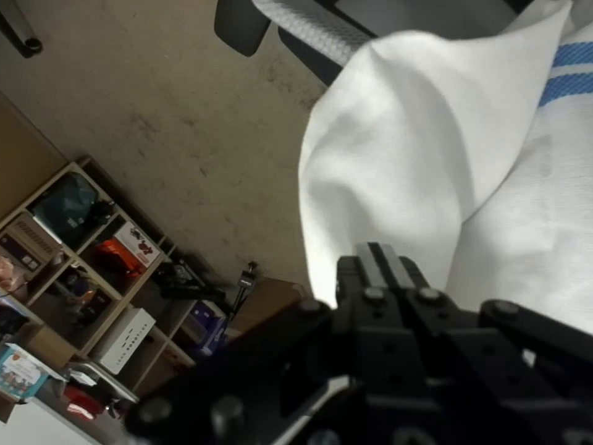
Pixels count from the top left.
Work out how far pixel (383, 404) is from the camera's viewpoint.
0.08 m.
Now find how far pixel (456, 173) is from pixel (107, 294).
2.45 m.
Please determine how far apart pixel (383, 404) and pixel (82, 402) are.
2.48 m.
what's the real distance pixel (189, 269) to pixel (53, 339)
0.83 m.
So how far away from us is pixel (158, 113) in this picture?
1.87 m.
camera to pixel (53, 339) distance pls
2.03 m.
